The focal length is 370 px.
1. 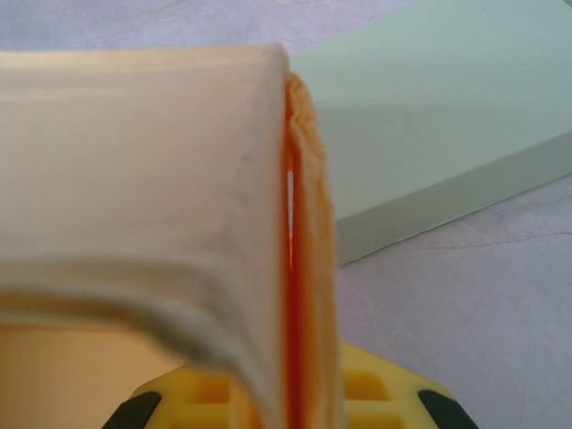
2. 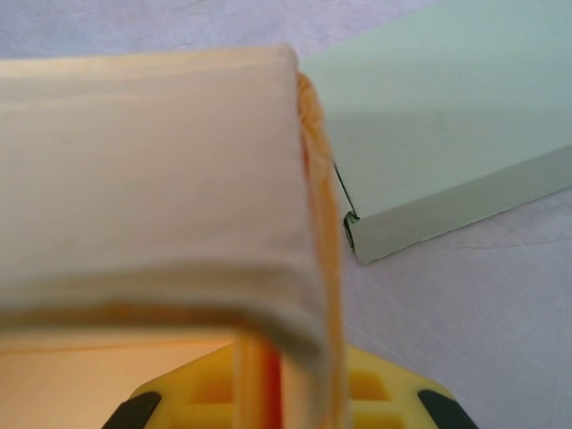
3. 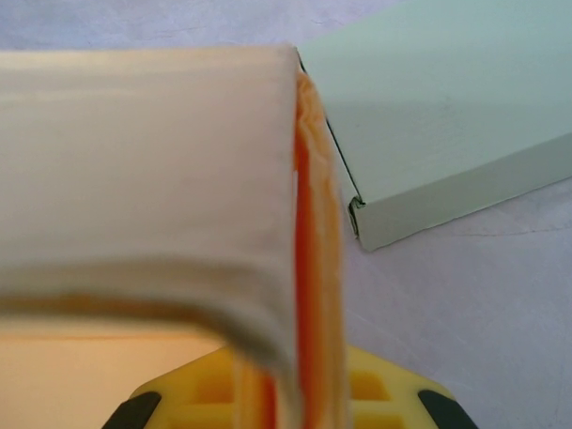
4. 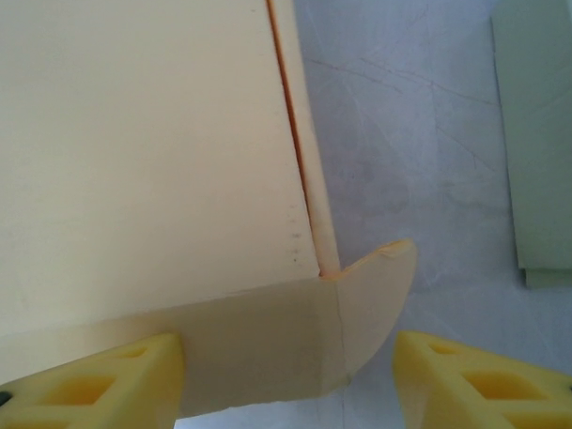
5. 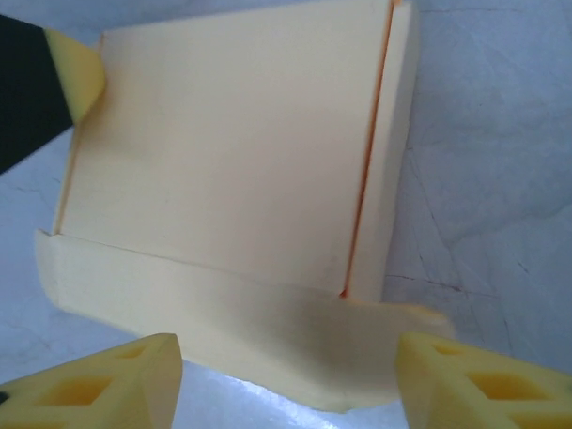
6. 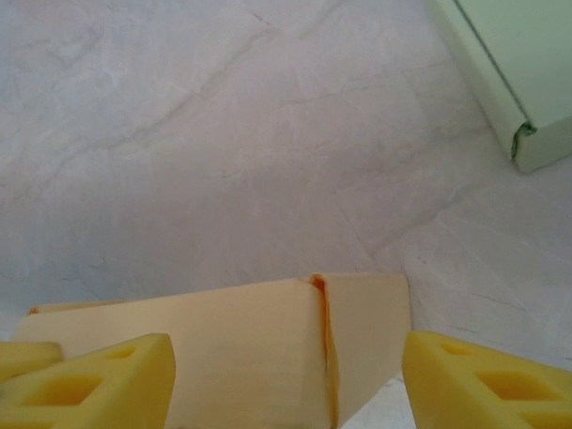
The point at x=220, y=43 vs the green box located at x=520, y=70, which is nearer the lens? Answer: I'd say the green box located at x=520, y=70.
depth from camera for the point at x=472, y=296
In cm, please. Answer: About 17.1 cm.
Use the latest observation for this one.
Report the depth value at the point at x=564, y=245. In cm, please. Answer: Roughly 15.7 cm.
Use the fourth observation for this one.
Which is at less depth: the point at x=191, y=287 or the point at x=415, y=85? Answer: Looks like the point at x=191, y=287.
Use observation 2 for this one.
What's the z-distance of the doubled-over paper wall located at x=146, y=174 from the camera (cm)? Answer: 11.5 cm, roughly.
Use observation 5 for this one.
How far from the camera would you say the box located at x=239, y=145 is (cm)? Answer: The depth is 13.6 cm.
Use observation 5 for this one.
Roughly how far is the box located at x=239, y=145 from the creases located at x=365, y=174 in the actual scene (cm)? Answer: Close to 4.8 cm.
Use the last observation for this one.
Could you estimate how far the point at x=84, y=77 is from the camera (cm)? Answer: The camera is 35.8 cm from the point at x=84, y=77.
